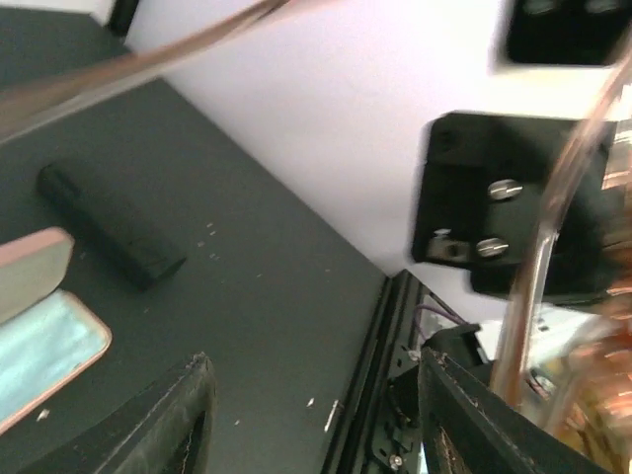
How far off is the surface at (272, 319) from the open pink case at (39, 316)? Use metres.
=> approx 0.244 m
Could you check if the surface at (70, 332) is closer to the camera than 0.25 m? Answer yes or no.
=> No.
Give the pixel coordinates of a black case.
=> (109, 224)
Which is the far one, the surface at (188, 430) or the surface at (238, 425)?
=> The surface at (238, 425), by depth.
